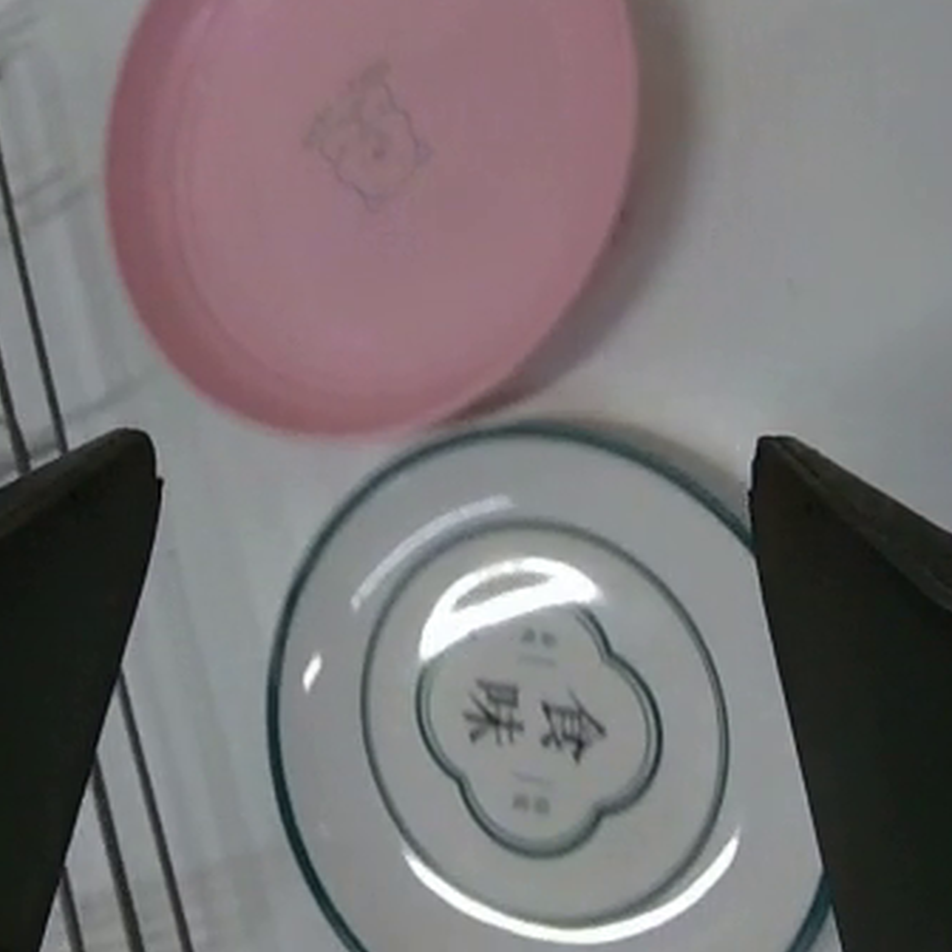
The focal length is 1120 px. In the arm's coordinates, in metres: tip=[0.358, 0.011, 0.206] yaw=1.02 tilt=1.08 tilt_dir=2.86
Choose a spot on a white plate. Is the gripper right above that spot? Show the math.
White plate: at (539, 774)
Going straight down, the gripper lands at: (771, 469)
Offset right in the image ≈ -0.071 m
Offset up in the image ≈ -0.089 m
Image right, in the arm's axes = (cos(yaw), sin(yaw)) = (cos(1.02), sin(1.02)) = (0.523, 0.852)
Image up, in the arm's axes = (-sin(yaw), cos(yaw)) = (-0.852, 0.523)
Move = offset right * image right + offset up * image up = -0.071 * (0.523, 0.852) + (-0.089) * (-0.852, 0.523) = (0.039, -0.107) m
New position = tip + move = (0.358, 0.011) + (0.039, -0.107) = (0.397, -0.096) m
Length of the move = sqrt(0.039^2 + (-0.107)^2) = 0.114 m
Lined up (within 0.02 m)? 0.114 >= 0.02, so no
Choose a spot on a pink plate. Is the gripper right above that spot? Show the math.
Pink plate: at (375, 117)
Going straight down, the gripper lands at: (771, 469)
Offset right in the image ≈ -0.127 m
Offset up in the image ≈ 0.118 m
Image right, in the arm's axes = (cos(yaw), sin(yaw)) = (cos(1.02), sin(1.02)) = (0.523, 0.852)
Image up, in the arm's axes = (-sin(yaw), cos(yaw)) = (-0.852, 0.523)
Move = offset right * image right + offset up * image up = -0.127 * (0.523, 0.852) + 0.118 * (-0.852, 0.523) = (-0.167, -0.046) m
New position = tip + move = (0.358, 0.011) + (-0.167, -0.046) = (0.191, -0.035) m
Length of the move = sqrt((-0.167)^2 + (-0.046)^2) = 0.173 m
Lined up (within 0.02 m)? 0.173 >= 0.02, so no
